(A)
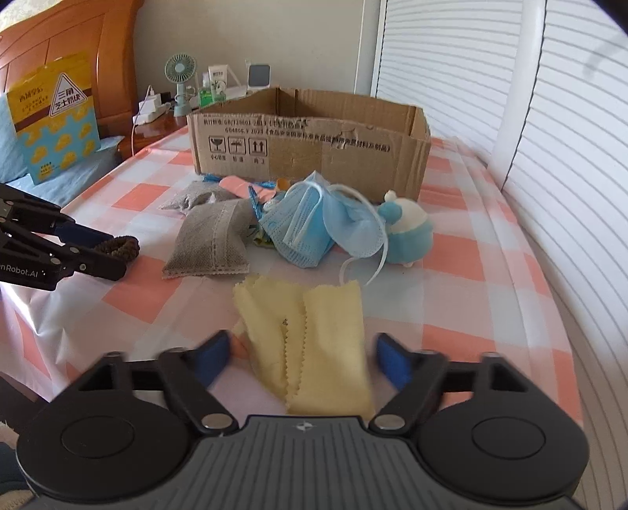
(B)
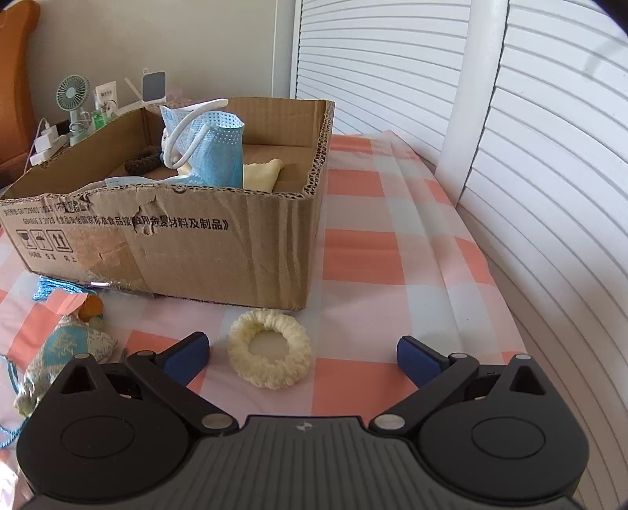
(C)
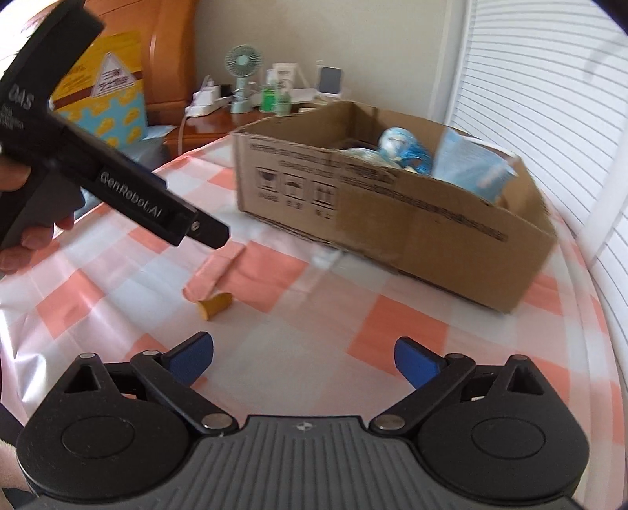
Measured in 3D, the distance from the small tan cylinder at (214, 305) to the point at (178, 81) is 81.3 centimetres.
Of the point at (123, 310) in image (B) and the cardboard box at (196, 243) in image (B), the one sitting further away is the point at (123, 310) in image (B).
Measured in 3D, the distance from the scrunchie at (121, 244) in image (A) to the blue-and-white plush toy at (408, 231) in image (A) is 21.9 centimetres.
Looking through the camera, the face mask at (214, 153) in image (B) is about 13.6 centimetres away.
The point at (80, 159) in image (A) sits 58.9 centimetres from the camera.
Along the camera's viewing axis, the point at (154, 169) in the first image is 34.8 centimetres out.
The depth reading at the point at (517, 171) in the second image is 21.7 centimetres.
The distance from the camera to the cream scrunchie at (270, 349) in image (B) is 14.6 centimetres.
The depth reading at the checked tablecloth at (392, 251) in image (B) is 20.9 centimetres.
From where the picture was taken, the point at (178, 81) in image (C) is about 66.8 centimetres away.
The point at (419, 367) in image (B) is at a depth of 10.7 centimetres.
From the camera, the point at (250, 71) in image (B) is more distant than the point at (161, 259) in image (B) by 64.8 centimetres.
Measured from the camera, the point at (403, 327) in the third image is 18.0 centimetres away.
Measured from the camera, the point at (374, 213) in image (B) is 24.6 centimetres away.
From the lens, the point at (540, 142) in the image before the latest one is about 18.1 centimetres away.
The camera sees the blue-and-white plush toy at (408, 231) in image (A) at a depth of 19.1 centimetres.
